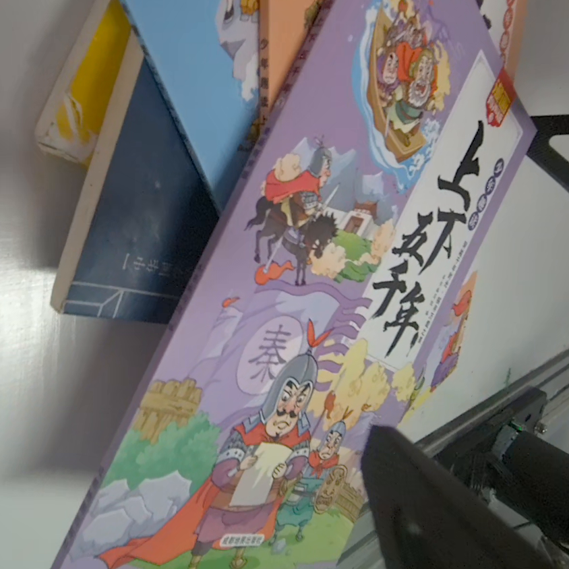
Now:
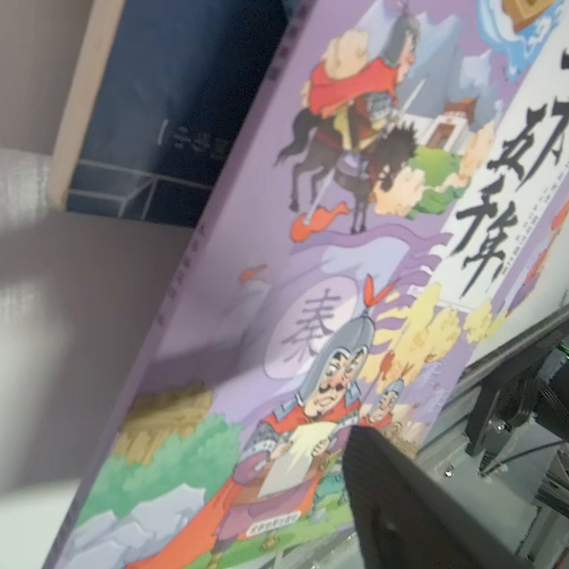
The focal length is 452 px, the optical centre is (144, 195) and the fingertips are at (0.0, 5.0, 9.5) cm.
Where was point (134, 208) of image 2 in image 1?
[108, 311]
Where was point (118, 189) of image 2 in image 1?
[97, 298]
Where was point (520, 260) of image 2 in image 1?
[431, 334]
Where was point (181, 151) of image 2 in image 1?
[138, 272]
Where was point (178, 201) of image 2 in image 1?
[139, 304]
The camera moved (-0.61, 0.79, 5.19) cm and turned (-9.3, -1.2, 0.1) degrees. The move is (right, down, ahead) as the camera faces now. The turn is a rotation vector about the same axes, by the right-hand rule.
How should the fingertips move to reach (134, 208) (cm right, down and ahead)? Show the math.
In image 1: (108, 311)
Lens distortion: small, but non-square pixels can throw off triangulation
Depth ≈ 9.0 cm
Right of the camera = (x − centre x) × depth / focal length = (134 − 144) × 9.0 / 452 = -0.2 cm
Down from the camera = (y − centre y) × depth / focal length = (208 − 195) × 9.0 / 452 = 0.3 cm
Offset = (right, down, depth) − fingertips = (-0.2, 0.3, 9.0) − (0.0, 5.0, 9.5) = (-0.2, -4.7, -0.5) cm
Is that point where the fingertips would close? no
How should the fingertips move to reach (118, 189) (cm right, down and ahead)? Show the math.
In image 1: (97, 298)
Lens distortion: small, but non-square pixels can throw off triangulation
Depth ≈ 8.7 cm
Right of the camera = (x − centre x) × depth / focal length = (118 − 144) × 8.7 / 452 = -0.5 cm
Down from the camera = (y − centre y) × depth / focal length = (189 − 195) × 8.7 / 452 = -0.1 cm
Offset = (right, down, depth) − fingertips = (-0.5, -0.1, 8.7) − (0.0, 5.0, 9.5) = (-0.5, -5.1, -0.8) cm
Is that point where the fingertips would close? no
